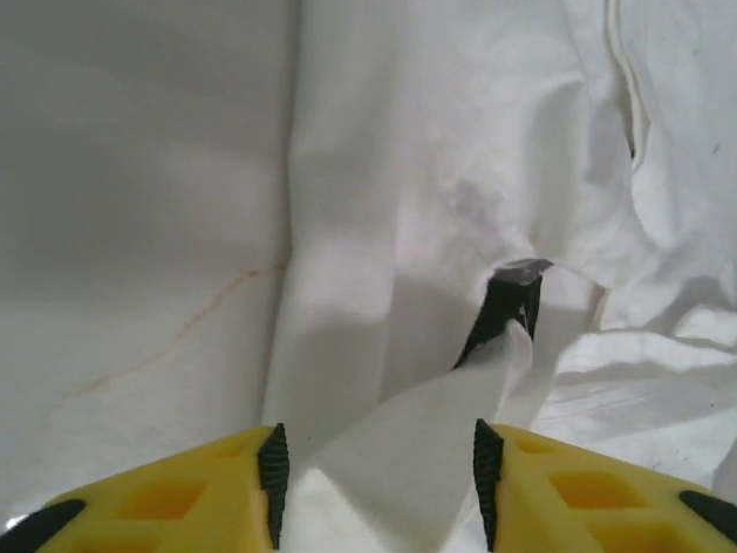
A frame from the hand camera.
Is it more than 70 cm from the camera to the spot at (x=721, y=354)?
no
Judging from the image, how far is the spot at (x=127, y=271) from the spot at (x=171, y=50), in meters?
0.055 m
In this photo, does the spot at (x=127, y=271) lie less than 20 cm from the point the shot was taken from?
yes
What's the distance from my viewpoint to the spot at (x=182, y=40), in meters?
0.111 m
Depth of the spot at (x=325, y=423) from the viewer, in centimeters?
15.0 cm
